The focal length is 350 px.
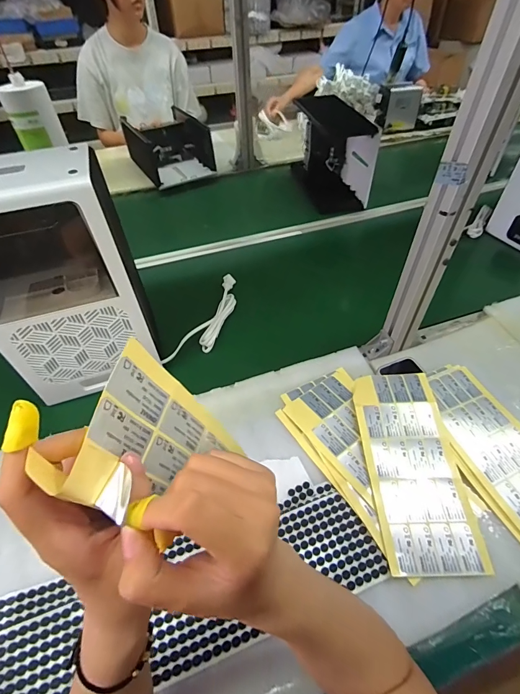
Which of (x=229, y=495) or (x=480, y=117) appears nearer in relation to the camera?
(x=229, y=495)

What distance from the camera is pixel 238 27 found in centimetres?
93.9

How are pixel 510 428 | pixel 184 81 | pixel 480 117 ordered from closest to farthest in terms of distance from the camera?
pixel 480 117
pixel 510 428
pixel 184 81

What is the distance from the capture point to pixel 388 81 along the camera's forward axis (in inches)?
53.63

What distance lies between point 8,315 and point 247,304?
415 millimetres

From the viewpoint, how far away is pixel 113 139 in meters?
1.52

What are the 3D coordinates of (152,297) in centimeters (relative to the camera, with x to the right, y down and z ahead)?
(-22.7, -10.5, 72.9)

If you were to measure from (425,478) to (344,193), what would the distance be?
2.988ft

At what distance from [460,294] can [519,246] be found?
0.643ft

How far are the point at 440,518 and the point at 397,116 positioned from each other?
1437mm

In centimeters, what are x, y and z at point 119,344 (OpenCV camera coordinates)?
(-22.3, -0.4, 54.9)

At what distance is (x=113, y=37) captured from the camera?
1.28 m

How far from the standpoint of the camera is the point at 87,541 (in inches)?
7.34

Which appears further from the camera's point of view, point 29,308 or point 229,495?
point 29,308

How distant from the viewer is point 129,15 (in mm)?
1222

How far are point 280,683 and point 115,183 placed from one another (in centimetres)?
125.9

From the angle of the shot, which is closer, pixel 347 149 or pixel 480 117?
pixel 480 117

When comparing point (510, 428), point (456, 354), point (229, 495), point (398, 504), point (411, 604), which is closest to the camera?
point (229, 495)

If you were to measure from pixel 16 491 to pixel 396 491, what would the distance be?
0.44 m

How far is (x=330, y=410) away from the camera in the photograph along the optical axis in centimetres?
55.2

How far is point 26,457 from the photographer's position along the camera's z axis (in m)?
0.17

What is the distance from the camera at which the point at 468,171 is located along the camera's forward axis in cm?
39.5

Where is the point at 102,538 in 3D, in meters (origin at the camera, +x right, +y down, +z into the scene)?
(-0.088, 0.107, 0.194)
